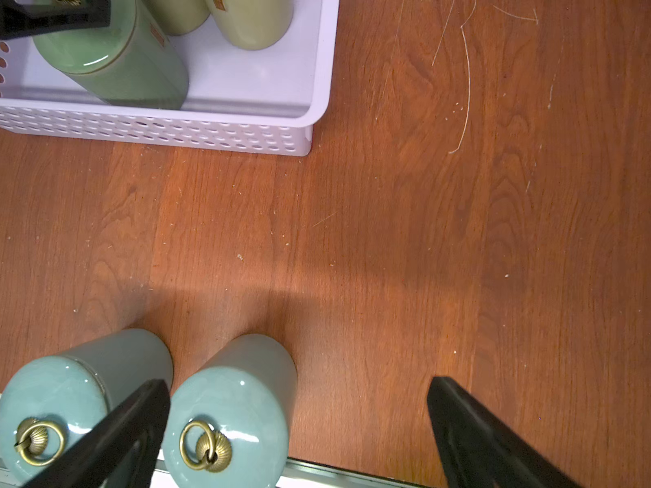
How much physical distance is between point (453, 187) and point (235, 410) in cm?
23.6

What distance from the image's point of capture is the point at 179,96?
0.245 m

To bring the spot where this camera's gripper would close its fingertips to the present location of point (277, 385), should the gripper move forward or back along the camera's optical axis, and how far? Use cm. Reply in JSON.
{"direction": "forward", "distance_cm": 7.9}

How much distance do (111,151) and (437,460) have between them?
398 millimetres

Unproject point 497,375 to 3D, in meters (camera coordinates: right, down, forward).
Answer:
(0.143, 0.103, 0.247)

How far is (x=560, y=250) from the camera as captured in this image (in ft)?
0.833

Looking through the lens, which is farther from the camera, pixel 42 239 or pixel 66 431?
pixel 42 239

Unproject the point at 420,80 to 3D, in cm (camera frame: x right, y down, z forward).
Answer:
(8.6, -14.1, 26.0)

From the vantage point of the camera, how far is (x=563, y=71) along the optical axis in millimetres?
263

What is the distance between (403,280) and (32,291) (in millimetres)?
354

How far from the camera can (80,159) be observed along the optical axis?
0.249m

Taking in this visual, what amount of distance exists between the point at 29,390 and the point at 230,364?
0.407ft

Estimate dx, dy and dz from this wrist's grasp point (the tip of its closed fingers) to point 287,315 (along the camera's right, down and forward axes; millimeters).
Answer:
(-28, 11, 150)

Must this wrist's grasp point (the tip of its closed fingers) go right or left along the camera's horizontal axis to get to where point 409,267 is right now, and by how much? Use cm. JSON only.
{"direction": "right", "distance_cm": 8.1}

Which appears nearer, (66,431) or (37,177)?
(66,431)

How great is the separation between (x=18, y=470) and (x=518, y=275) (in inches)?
14.70

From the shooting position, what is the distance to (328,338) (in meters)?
0.245

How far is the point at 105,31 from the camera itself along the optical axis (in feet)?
0.560

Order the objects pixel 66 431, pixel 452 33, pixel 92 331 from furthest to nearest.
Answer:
pixel 452 33, pixel 92 331, pixel 66 431

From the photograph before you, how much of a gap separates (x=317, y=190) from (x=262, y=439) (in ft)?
0.595

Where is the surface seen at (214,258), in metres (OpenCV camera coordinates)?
(-0.105, 0.013, 0.247)

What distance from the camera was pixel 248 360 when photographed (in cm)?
17.9

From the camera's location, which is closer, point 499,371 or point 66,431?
point 66,431

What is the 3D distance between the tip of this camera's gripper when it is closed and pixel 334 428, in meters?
0.177

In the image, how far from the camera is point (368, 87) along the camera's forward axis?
25.9cm

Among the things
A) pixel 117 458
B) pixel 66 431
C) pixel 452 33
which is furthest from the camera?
pixel 452 33

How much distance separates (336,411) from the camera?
242mm
